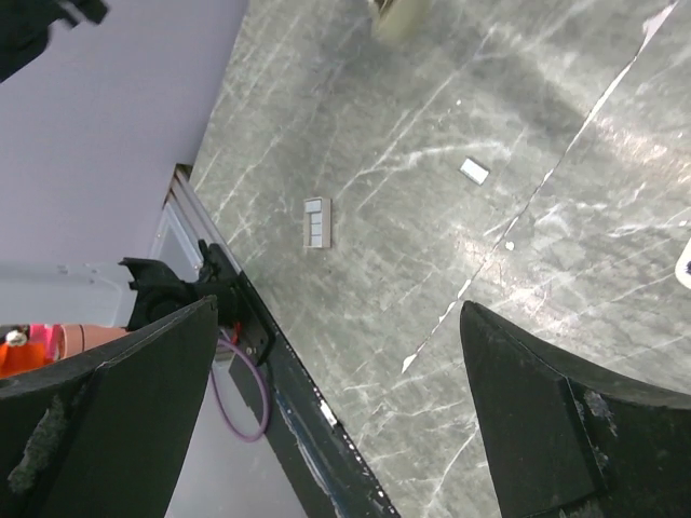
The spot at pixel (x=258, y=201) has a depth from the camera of 56.2 cm.
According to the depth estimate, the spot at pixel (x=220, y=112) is 64.1 cm from the camera.
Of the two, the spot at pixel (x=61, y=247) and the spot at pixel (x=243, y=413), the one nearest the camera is the spot at pixel (x=243, y=413).
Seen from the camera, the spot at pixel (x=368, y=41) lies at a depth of 42.6 cm.
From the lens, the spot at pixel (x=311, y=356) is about 47.9 cm away.
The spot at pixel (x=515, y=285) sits 31.5 cm from the camera.
